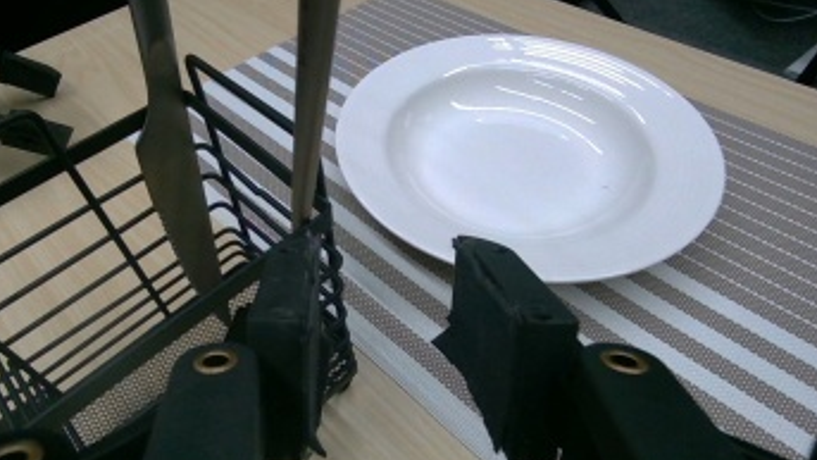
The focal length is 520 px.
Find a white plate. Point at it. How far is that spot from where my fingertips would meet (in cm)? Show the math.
Where the fingertips would meet: at (383, 272), depth ≈ 11.2 cm
White plate: at (515, 141), depth ≈ 33.2 cm
Ahead = object depth - fingertip depth = 33.2 - 11.2 = 22.0 cm
Right of the fingertips ≈ 10.2 cm
Down from the fingertips ≈ -7.1 cm
Straight-line distance = √(ahead² + right² + down²) = √(22.0² + 10.2² + (-7.1)²) = 25.3 cm
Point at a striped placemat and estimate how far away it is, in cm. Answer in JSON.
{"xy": [734, 308], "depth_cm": 25.5}
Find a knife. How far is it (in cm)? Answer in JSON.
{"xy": [165, 146], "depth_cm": 17.7}
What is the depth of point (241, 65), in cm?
42.1
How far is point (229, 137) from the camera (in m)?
0.163
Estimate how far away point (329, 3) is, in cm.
8.1
